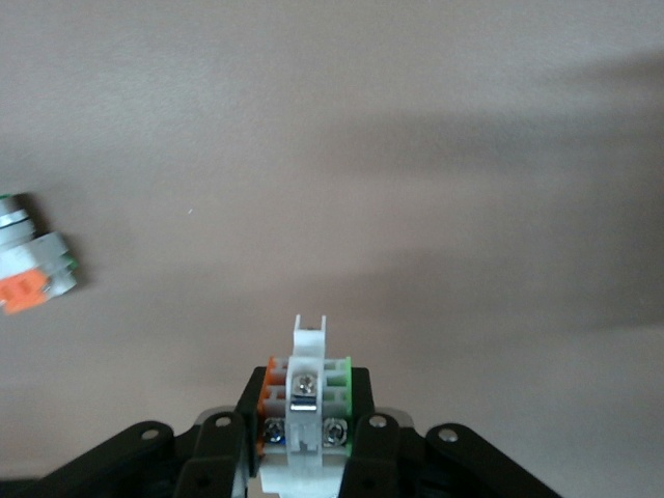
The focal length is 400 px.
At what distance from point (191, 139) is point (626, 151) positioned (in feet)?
0.841

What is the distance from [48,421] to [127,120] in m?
0.222

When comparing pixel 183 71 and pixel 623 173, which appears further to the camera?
pixel 623 173

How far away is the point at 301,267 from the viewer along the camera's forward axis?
0.833 ft

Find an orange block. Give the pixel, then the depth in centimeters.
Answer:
(21, 292), 22.5 centimeters

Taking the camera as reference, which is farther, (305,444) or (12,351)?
(12,351)

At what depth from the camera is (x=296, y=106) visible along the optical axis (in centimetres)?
22.4

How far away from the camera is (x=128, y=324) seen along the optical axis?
0.862 ft

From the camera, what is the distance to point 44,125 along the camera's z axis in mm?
222

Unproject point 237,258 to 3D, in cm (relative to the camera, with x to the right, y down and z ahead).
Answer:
(-6.1, 0.3, 25.1)

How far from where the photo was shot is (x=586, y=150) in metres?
0.238

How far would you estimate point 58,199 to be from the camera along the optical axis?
0.236 metres

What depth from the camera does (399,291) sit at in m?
0.262

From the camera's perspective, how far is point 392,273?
25.8cm

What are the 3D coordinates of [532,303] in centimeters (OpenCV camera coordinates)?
(13.3, 3.4, 26.9)

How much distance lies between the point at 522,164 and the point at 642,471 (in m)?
0.275

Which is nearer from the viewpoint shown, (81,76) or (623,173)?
(81,76)

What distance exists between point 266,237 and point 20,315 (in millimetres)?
170
